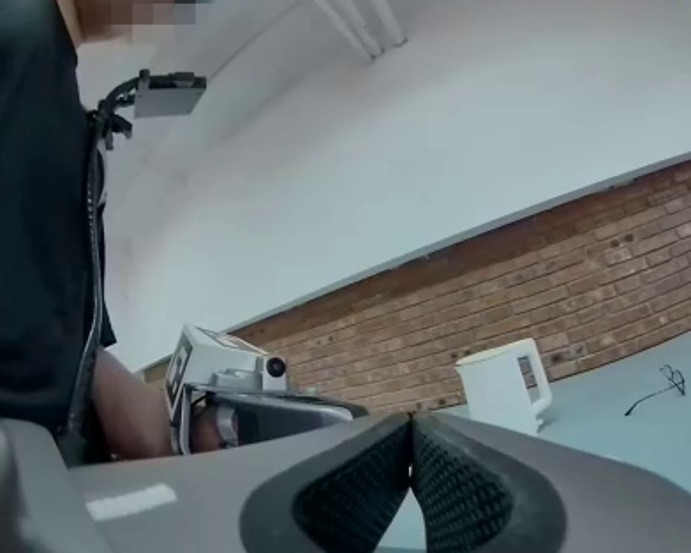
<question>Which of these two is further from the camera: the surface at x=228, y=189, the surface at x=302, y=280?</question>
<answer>The surface at x=228, y=189</answer>
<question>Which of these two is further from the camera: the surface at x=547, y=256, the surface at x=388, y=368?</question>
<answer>The surface at x=388, y=368</answer>
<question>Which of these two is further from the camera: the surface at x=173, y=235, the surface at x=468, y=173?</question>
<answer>The surface at x=173, y=235</answer>
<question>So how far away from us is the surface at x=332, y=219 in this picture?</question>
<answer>1.34 m</answer>
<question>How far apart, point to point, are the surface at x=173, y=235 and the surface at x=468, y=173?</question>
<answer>2.59 m</answer>
